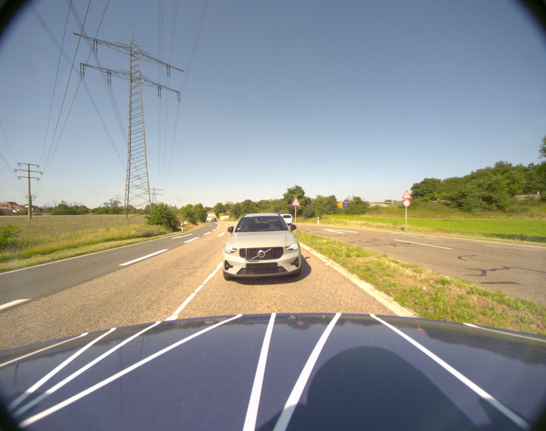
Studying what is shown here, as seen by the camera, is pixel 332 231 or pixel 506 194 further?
pixel 506 194

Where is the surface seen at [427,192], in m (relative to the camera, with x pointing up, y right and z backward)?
(10.23, 63.74, -79.44)

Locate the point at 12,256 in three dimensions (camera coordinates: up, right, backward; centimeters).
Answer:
(-169, -1142, -838)

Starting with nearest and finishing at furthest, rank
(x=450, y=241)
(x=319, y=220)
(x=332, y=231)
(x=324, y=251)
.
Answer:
(x=324, y=251), (x=450, y=241), (x=332, y=231), (x=319, y=220)

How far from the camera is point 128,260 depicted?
322 inches

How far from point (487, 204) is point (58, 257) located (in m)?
62.4

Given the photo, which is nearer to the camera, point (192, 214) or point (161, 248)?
point (161, 248)

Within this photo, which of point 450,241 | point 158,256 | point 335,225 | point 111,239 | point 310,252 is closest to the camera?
point 310,252

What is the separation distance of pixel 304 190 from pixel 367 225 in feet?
83.9

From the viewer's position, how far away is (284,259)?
3977 millimetres

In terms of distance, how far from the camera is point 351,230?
18603 mm

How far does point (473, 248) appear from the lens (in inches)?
321

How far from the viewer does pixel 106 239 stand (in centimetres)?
1352

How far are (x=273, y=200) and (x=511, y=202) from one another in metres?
52.9

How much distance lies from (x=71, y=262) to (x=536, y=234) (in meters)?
29.4

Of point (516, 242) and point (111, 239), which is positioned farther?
point (111, 239)

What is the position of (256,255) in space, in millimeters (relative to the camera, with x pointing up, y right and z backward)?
(-762, -346, -3868)

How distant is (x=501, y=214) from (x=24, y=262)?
6118 centimetres

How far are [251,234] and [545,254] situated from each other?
10.3m

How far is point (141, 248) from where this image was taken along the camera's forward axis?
11.5 m

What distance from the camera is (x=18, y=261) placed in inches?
324

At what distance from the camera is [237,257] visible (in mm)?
3933

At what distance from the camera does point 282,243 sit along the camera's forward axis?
4.44 m
